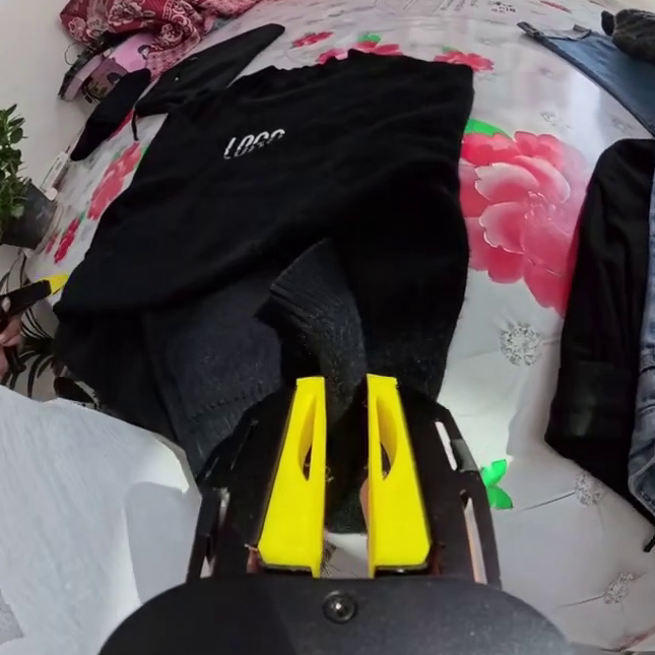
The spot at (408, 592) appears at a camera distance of 36 mm.
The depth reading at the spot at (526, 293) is 187 mm.
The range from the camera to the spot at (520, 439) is 161 mm.
